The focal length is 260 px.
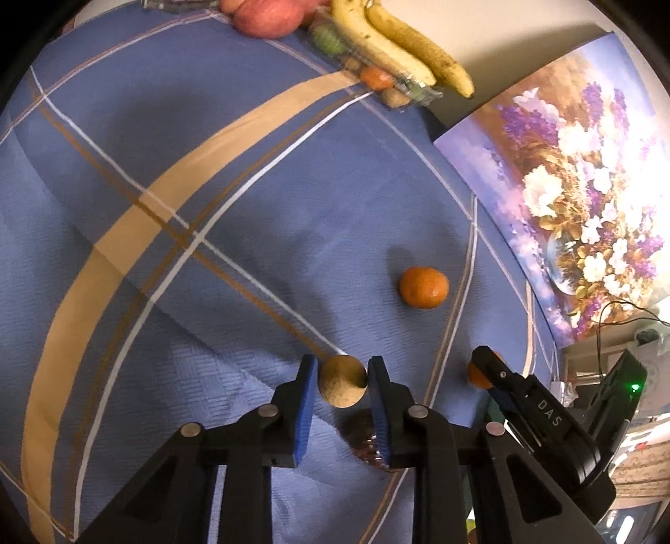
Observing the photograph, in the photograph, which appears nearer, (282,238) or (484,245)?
(282,238)

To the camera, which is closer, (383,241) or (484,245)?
(383,241)

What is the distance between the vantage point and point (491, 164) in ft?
0.865

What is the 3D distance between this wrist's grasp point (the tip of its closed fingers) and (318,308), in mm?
32

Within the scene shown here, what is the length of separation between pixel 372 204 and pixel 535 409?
7.17 inches

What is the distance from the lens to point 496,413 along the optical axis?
216 millimetres

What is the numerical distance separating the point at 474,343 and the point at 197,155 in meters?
0.278

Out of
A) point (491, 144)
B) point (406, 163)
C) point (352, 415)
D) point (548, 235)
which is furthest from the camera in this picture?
point (548, 235)

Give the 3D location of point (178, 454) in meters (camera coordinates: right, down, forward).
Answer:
(-0.043, 0.043, 0.048)

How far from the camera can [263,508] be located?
39 millimetres

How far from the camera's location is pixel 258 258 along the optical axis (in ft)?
0.432

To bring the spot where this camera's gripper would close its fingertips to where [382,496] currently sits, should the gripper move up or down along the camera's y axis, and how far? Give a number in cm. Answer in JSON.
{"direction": "down", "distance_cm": 11.3}

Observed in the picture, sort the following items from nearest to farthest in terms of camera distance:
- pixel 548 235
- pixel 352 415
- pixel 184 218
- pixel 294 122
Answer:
pixel 184 218, pixel 352 415, pixel 294 122, pixel 548 235

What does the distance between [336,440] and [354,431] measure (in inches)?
0.65

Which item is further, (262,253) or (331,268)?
(331,268)

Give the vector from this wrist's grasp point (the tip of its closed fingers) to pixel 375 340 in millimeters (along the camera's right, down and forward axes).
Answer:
(24, -5, 33)

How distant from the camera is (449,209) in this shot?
0.811 ft

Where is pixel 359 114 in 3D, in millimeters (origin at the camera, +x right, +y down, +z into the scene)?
(20, -174, 204)

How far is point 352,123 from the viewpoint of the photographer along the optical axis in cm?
19.6

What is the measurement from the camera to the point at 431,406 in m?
0.183

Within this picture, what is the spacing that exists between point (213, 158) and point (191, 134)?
0.088 ft

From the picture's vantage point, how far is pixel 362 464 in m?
0.140

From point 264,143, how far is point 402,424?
0.174 meters

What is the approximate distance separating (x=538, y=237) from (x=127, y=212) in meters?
0.479

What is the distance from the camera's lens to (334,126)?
183mm

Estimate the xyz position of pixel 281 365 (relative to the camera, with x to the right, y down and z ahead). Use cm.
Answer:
(-3.0, 3.7, 12.8)

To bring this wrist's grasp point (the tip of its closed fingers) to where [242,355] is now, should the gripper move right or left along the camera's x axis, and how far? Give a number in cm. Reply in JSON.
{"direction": "left", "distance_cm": 4.7}
